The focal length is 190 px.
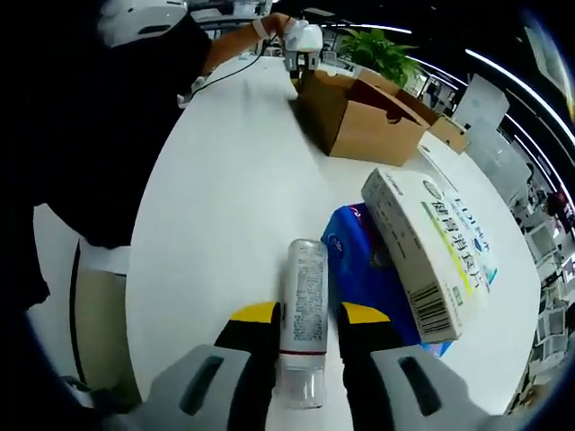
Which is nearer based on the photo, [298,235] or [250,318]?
[250,318]

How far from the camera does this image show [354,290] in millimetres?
124

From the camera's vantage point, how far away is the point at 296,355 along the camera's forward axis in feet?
0.255

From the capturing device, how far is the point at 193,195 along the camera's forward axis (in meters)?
0.180

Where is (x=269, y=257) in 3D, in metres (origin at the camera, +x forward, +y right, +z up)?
(0.158, -0.026, -0.033)

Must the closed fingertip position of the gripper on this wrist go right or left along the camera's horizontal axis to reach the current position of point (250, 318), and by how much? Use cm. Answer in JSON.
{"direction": "left", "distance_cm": 3.6}

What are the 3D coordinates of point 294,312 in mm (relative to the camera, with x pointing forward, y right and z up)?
(96, -3, -52)

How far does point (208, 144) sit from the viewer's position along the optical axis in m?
0.239

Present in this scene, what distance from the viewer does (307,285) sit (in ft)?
0.360

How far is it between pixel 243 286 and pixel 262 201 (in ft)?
0.298

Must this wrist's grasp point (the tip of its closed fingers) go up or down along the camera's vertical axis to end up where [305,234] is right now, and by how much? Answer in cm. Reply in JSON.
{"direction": "up", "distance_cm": 4.0}

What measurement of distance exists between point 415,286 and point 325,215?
12.7 centimetres

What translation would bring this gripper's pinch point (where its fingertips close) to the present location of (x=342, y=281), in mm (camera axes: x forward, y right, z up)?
(8, 21, 8)

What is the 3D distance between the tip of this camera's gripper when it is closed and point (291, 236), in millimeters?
64

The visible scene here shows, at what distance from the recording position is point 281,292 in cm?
14.2

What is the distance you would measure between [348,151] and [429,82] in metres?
5.378

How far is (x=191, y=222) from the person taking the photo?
0.161 m

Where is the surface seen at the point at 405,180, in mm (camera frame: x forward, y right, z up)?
(113, 72, 26)

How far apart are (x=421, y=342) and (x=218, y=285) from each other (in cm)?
14.8

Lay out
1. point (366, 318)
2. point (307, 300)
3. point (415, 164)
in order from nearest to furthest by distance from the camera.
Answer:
point (366, 318) < point (307, 300) < point (415, 164)

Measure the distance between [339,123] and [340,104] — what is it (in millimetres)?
28

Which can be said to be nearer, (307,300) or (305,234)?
(307,300)

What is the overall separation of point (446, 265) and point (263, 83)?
2.141 feet

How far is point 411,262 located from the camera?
0.088m

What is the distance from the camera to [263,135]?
27.4 cm

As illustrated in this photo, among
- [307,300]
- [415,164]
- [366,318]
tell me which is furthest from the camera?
[415,164]

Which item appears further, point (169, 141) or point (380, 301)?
point (169, 141)
